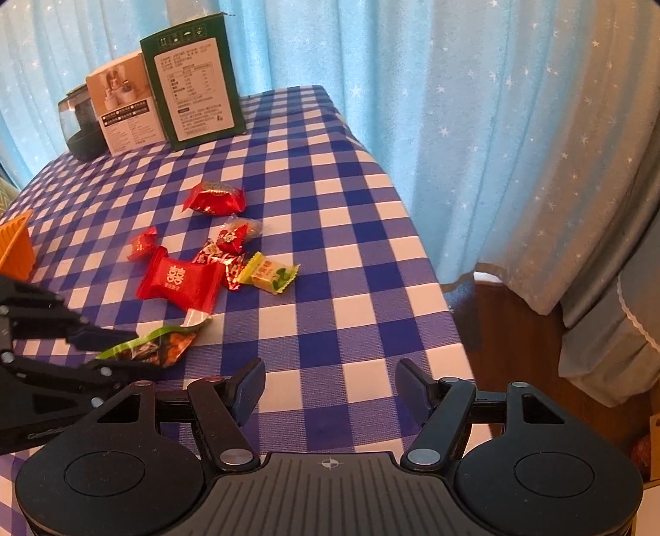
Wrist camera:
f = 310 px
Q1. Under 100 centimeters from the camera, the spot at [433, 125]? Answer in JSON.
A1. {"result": true}

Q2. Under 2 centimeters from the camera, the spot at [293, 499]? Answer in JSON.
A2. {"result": false}

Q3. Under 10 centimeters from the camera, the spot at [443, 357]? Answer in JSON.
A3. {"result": false}

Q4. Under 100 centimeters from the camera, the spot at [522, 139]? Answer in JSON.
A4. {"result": true}

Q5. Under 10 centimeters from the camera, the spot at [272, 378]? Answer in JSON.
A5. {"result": false}

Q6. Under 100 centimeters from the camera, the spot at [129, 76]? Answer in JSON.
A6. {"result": true}

